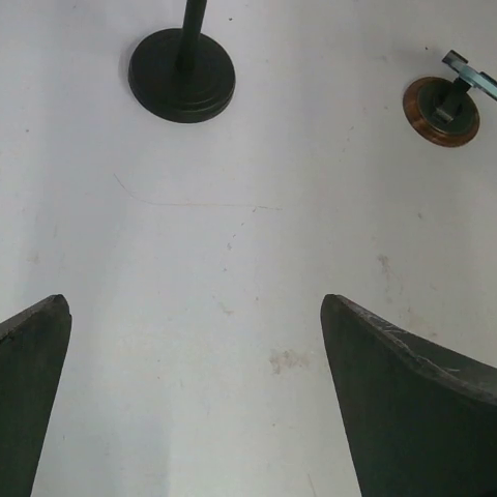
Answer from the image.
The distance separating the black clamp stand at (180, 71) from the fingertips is 0.370 m.
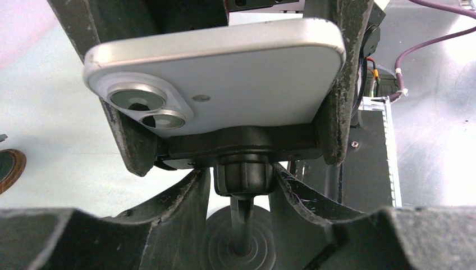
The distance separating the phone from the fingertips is 0.090 m.
